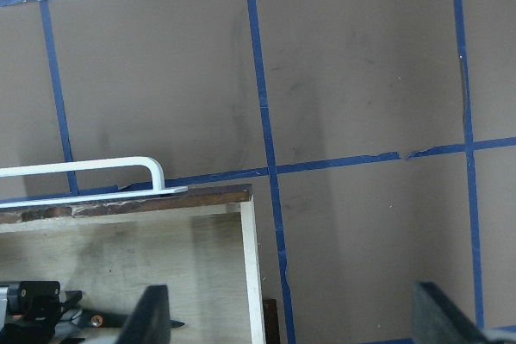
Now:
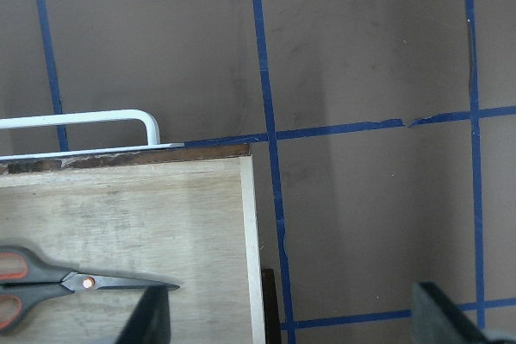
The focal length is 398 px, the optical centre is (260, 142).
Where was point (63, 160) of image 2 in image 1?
[73, 208]
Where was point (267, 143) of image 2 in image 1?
[268, 177]
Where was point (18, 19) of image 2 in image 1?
[29, 62]
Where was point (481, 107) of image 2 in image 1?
[475, 139]
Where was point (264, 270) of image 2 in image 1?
[266, 302]
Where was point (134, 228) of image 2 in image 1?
[141, 267]
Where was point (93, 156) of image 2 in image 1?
[101, 204]
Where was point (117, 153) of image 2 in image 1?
[124, 201]
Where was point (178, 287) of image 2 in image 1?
[183, 324]
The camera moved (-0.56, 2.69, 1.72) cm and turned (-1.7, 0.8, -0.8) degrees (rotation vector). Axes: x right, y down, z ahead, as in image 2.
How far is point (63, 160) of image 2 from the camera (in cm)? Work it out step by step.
Match in image 1: (73, 208)
Lens distortion: small
Without the rotation = (73, 208) rotated by (1.7, -0.8, 0.8) degrees = (66, 194)
Shift in y = 194 - 160 = 34 px
Pixels from centre = 194 - 142 = 52 px
Depth = (focal length × move down - pixels from centre × move ahead) / shift = (398 × 2.69 - 52 × 1.72) / 34 = (1070.62 - 89.44) / 34 = 981.18 / 34 = 28.9 cm
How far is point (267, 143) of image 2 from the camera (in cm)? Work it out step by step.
Match in image 1: (268, 177)
Lens distortion: small
Without the rotation = (268, 177) rotated by (1.7, -0.8, 0.8) degrees = (262, 165)
Shift in y = 165 - 143 = 22 px
Pixels from centre = 165 - 142 = 23 px
Depth = (focal length × move down - pixels from centre × move ahead) / shift = (398 × 2.69 - 23 × 1.72) / 22 = (1070.62 - 39.56) / 22 = 1031.06 / 22 = 46.9 cm
